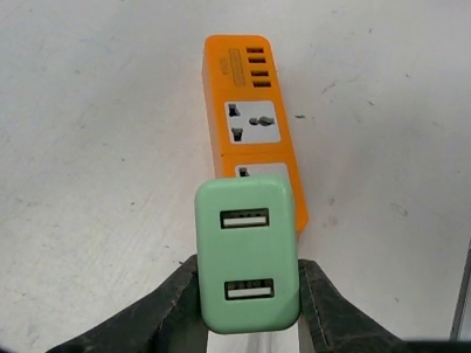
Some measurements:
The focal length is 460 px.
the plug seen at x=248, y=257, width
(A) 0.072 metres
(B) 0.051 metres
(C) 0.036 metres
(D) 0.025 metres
D
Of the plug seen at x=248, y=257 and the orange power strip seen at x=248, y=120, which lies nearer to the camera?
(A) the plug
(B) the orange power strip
A
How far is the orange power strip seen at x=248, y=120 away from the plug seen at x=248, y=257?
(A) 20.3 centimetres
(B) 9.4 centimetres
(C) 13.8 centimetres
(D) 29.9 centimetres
A
